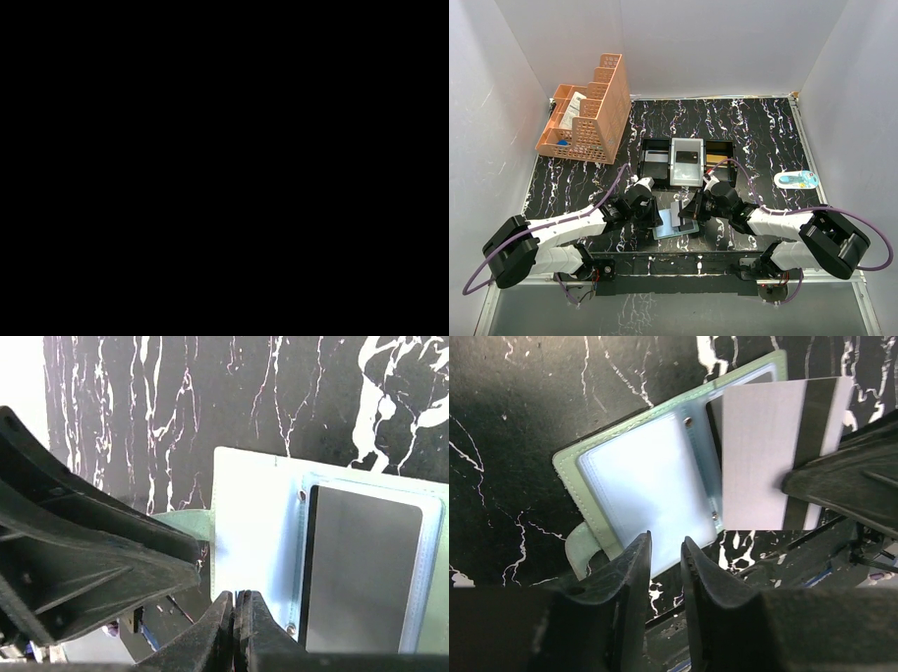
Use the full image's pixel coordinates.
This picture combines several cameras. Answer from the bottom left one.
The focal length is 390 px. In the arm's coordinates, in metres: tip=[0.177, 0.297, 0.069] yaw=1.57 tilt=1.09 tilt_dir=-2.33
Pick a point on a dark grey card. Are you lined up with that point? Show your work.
Dark grey card: at (361, 570)
Going straight down, the gripper lands at: (321, 577)
Error right in the image ≈ 0.022 m
Error up in the image ≈ 0.008 m
Image right, in the arm's axes = (cos(yaw), sin(yaw)) = (cos(1.57), sin(1.57)) = (0.001, 1.000)
Image up, in the arm's axes = (-sin(yaw), cos(yaw)) = (-1.000, 0.001)
Move = error right × image right + error up × image up = 0.022 × (0.001, 1.000) + 0.008 × (-1.000, 0.001) = (-0.008, 0.022) m
New position = tip + move = (0.177, 0.297) + (-0.008, 0.022) = (0.169, 0.319) m
Length of the move = √((-0.008)² + 0.022²) = 0.023 m
Lined up (within 0.02 m)? 0.023 ≥ 0.02, so no
